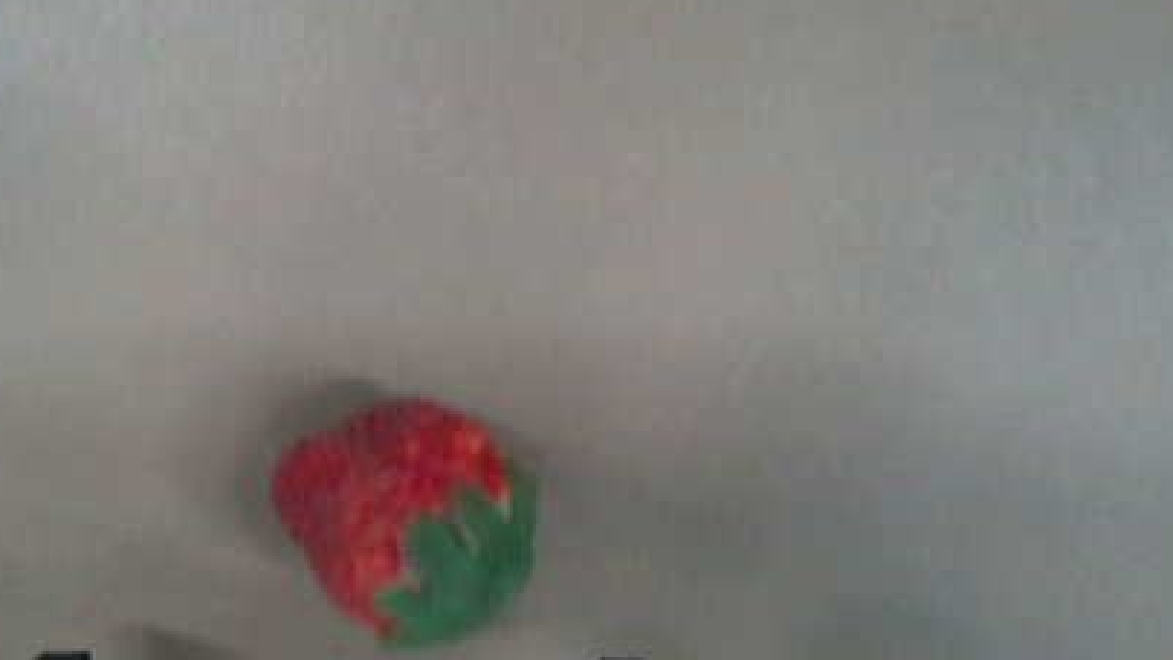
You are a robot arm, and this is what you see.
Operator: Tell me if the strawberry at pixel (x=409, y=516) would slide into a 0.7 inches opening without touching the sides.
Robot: no
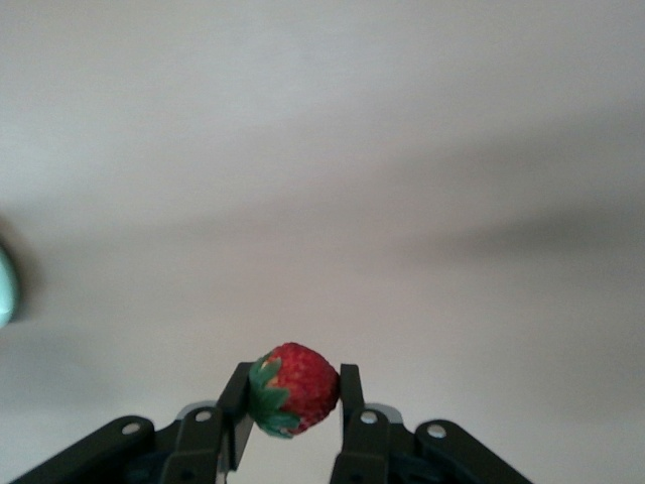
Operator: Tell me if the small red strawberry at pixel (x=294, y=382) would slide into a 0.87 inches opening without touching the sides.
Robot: no
